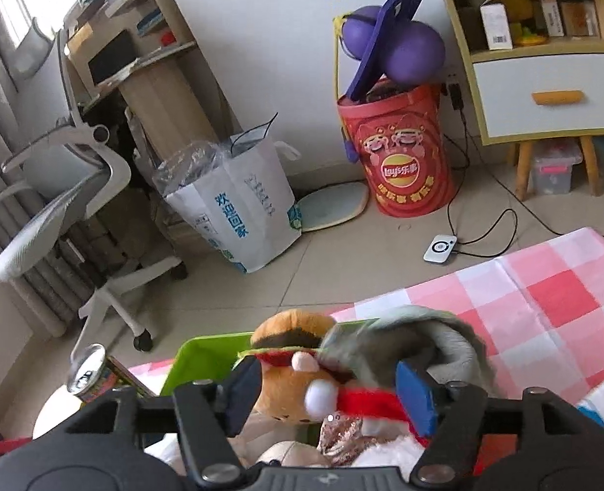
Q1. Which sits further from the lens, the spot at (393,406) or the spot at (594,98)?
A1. spot at (594,98)

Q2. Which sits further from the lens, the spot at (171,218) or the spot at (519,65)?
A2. spot at (171,218)

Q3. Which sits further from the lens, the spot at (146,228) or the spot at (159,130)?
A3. spot at (146,228)

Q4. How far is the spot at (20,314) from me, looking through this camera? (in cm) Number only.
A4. 130.3

